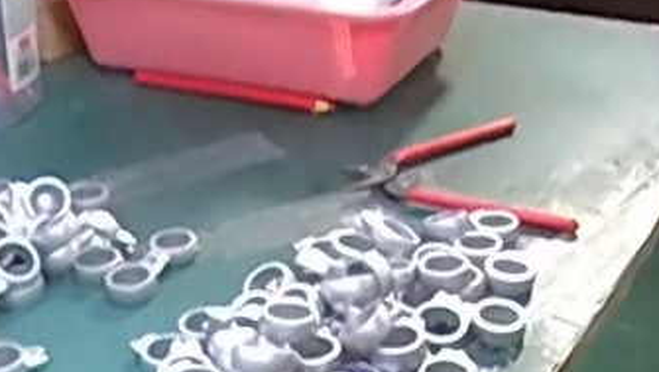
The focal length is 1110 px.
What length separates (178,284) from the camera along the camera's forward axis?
569 mm

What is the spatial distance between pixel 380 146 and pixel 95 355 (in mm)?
265

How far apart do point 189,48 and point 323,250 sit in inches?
11.61

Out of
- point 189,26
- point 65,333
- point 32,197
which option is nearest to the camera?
point 65,333

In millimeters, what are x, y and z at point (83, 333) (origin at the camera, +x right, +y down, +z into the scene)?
(-118, 71, 532)

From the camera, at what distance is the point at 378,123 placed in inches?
29.59

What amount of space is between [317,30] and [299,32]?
0.01m

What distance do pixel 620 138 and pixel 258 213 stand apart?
0.23m

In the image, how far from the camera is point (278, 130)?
73.6 centimetres

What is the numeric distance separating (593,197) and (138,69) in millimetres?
358

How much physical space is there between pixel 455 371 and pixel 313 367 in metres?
0.06

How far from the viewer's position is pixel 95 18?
81.8 cm

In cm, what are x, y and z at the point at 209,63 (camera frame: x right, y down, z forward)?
(-8.6, -8.7, 79.8)

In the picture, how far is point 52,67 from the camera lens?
2.738 feet

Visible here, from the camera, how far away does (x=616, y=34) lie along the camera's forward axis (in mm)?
874

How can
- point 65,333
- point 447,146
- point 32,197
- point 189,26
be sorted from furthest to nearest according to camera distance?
point 189,26 > point 447,146 > point 32,197 > point 65,333

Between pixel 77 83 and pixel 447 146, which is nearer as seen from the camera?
pixel 447 146

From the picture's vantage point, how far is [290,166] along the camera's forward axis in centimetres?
68.5

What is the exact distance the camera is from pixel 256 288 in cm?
53.6

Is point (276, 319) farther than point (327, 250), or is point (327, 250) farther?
point (327, 250)

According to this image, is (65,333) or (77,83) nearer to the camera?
(65,333)

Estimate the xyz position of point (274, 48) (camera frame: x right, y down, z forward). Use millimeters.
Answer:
(-38, -94, 765)

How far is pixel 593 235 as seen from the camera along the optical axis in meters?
0.59
